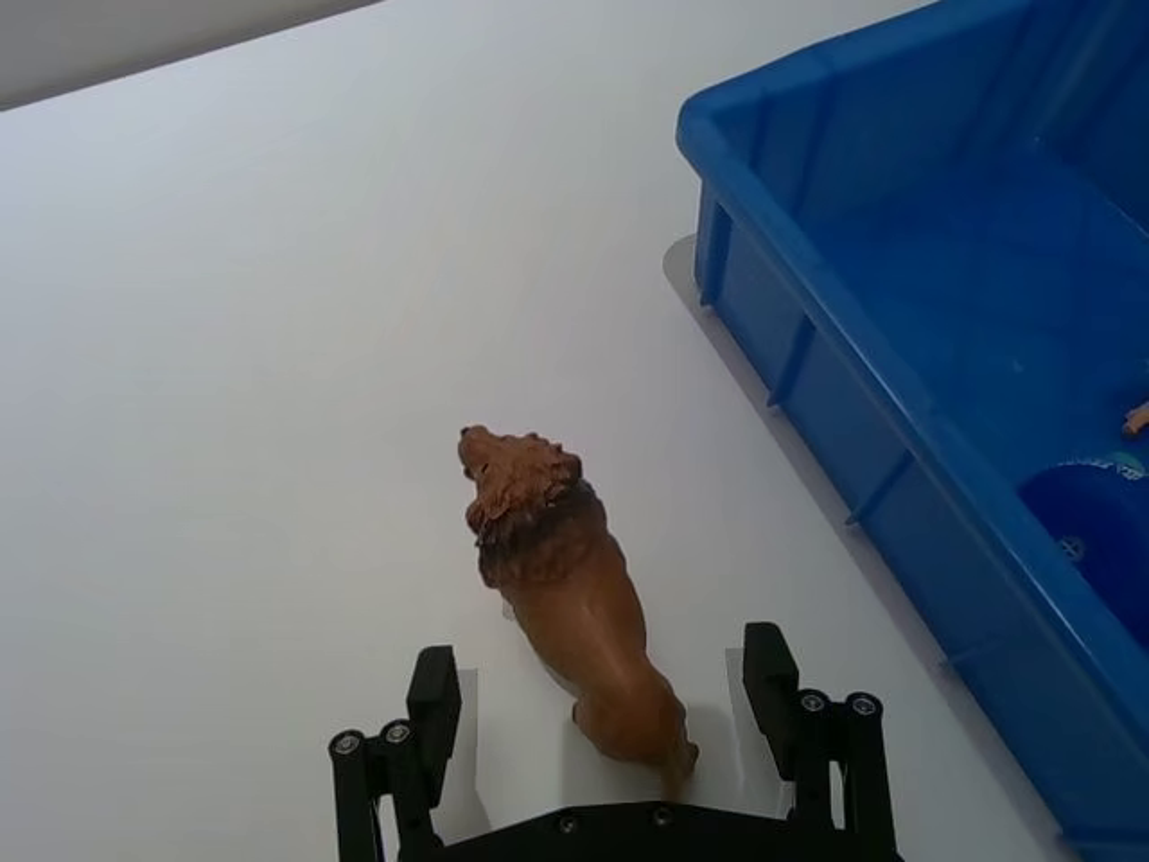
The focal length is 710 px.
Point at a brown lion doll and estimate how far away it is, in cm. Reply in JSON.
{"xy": [570, 600], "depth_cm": 15.0}
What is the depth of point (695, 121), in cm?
19.6
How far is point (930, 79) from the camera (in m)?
0.227
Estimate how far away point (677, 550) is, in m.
0.213
